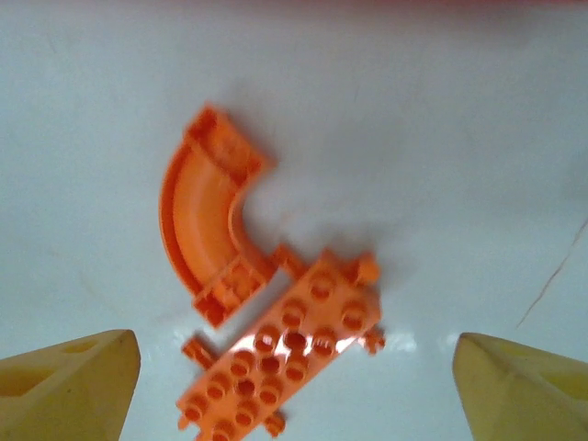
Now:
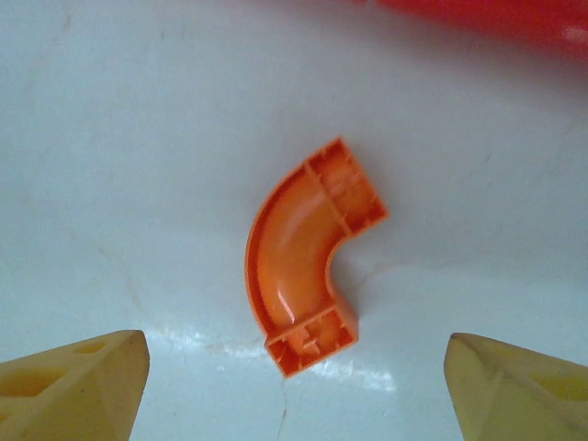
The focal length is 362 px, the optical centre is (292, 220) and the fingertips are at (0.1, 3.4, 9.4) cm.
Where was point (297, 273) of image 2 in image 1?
[206, 233]
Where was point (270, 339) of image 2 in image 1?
[195, 296]
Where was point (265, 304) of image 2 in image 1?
[188, 266]
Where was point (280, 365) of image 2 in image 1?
[208, 318]
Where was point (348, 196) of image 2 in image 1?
[230, 156]
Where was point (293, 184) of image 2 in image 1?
[185, 161]
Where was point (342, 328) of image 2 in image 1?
[251, 275]
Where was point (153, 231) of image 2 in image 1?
[88, 225]
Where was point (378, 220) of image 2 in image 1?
[257, 172]
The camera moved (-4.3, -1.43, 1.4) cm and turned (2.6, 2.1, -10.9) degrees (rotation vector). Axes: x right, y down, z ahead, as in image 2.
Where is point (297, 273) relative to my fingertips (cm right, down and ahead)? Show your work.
Same point in image 1: (206, 233)
Lens distortion: small
With the camera's turn undone = (206, 233) rotated by (-2.6, -2.1, 10.9) degrees = (189, 232)
Disparity in x = 189 - 297 = -108 px
Pixels from centre = 189 - 292 = -103 px
Depth = (focal length × move right - pixels from centre × move ahead) / disparity = (362 × (-4.3) - (-103) × 1.4) / (-108) = (-1556.6 - (-144.2)) / (-108) = -1412.4 / (-108) = 13.1 cm
Right of the camera = (x - centre x) × depth / focal length = (297 - 292) × 13.1 / 362 = 0.2 cm
Down from the camera = (y - centre y) × depth / focal length = (273 - 220) × 13.1 / 362 = 1.9 cm
From the fingertips = (right, down, depth) - fingertips = (0.2, 1.9, 13.1) - (0.1, 3.4, 9.4) = (0.1, -1.5, 3.7) cm
If I closed now, would that point be between the fingertips? no
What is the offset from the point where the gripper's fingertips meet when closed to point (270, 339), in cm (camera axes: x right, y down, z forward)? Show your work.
Same point in image 1: (195, 296)
Lens distortion: small
With the camera's turn undone = (195, 296) rotated by (-2.6, -2.1, 10.9) degrees = (165, 293)
Disparity in x = 165 - 270 = -105 px
Pixels from centre = 165 - 292 = -127 px
Depth = (focal length × move right - pixels from centre × move ahead) / disparity = (362 × (-4.3) - (-127) × 1.4) / (-105) = (-1556.6 - (-177.8)) / (-105) = -1378.8 / (-105) = 13.1 cm
Right of the camera = (x - centre x) × depth / focal length = (270 - 292) × 13.1 / 362 = -0.8 cm
Down from the camera = (y - centre y) × depth / focal length = (339 - 220) × 13.1 / 362 = 4.3 cm
From the fingertips = (right, down, depth) - fingertips = (-0.8, 4.3, 13.1) - (0.1, 3.4, 9.4) = (-0.9, 0.9, 3.7) cm
If I closed now, would that point be between the fingertips? no
